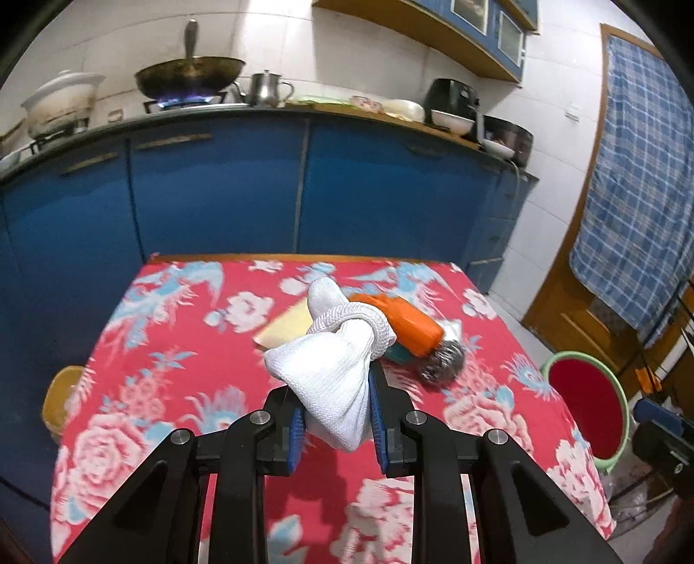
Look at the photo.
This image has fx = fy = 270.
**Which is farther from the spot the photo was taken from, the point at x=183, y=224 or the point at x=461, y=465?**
the point at x=183, y=224

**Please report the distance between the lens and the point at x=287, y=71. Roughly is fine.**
roughly 74 centimeters

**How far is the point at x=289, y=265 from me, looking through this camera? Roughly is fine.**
roughly 41 centimeters

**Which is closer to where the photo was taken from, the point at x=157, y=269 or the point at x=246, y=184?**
the point at x=157, y=269

